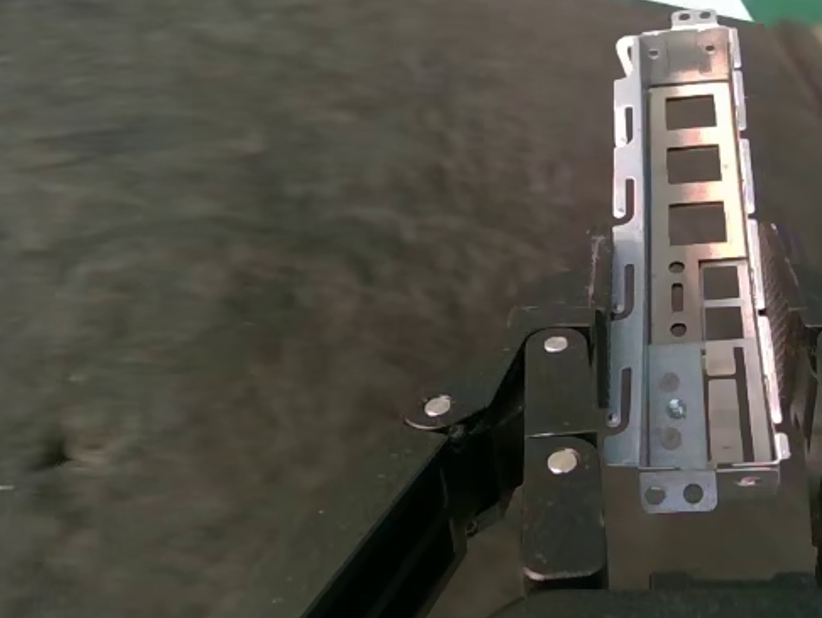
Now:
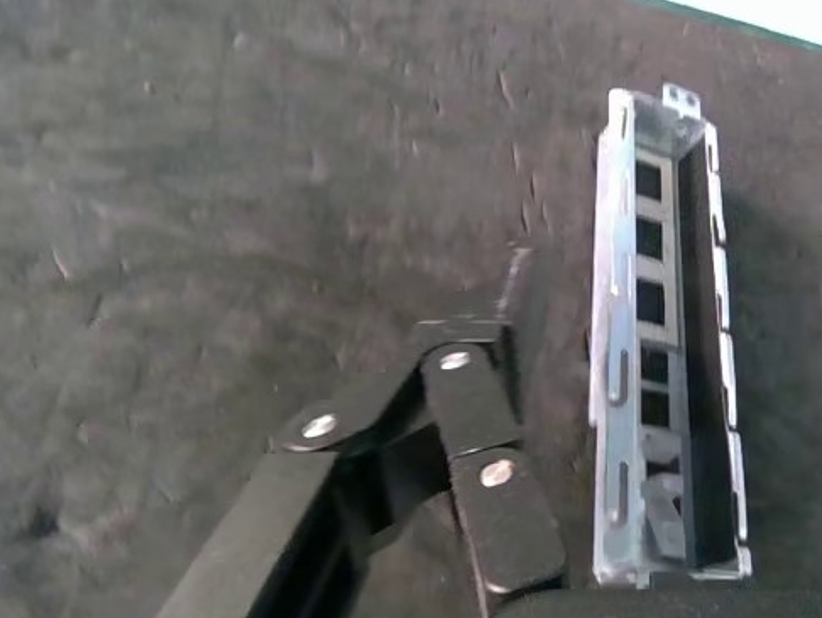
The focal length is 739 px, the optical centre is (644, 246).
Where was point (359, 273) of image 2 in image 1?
[306, 225]
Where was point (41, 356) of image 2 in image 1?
[24, 315]
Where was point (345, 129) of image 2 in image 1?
[271, 105]
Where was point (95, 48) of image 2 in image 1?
[20, 49]
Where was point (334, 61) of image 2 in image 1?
[249, 48]
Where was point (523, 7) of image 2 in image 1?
out of view
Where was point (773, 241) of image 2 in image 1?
hidden
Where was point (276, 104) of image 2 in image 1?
[202, 87]
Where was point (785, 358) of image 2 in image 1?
hidden
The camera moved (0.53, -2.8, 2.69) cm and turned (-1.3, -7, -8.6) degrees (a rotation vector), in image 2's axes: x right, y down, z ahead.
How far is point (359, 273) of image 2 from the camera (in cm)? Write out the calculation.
Match in image 1: (306, 225)
Lens distortion: small
Without the rotation = (306, 225) rotated by (1.3, 7, 8.6) degrees = (417, 168)
Shift in y = 168 − 273 = -105 px
Pixels from centre = 168 − 246 = -78 px
Depth = (focal length × move down − pixels from centre × move ahead) / shift = (739 × (-2.8) − (-78) × 2.69) / (-105) = (-2069.2 − (-209.82)) / (-105) = -1859.38 / (-105) = 17.7 cm
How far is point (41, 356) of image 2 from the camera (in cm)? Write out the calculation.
Match in image 1: (24, 315)
Lens distortion: small
Without the rotation = (24, 315) rotated by (1.3, 7, 8.6) degrees = (162, 214)
Shift in y = 214 − 356 = -142 px
Pixels from centre = 214 − 246 = -32 px
Depth = (focal length × move down − pixels from centre × move ahead) / shift = (739 × (-2.8) − (-32) × 2.69) / (-142) = (-2069.2 − (-86.08)) / (-142) = -1983.12 / (-142) = 14.0 cm
